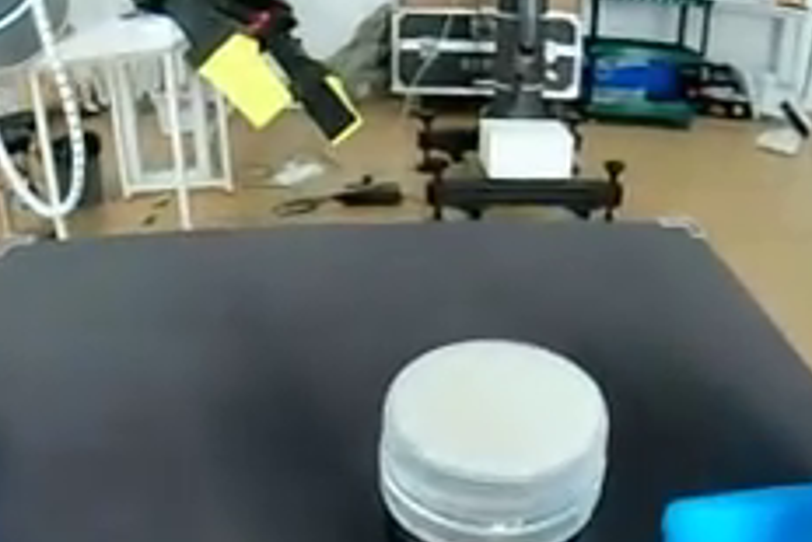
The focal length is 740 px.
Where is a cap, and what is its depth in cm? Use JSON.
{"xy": [491, 435], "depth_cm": 12.1}
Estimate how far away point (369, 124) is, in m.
3.501
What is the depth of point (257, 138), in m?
3.351
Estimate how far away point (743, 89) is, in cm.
387.6
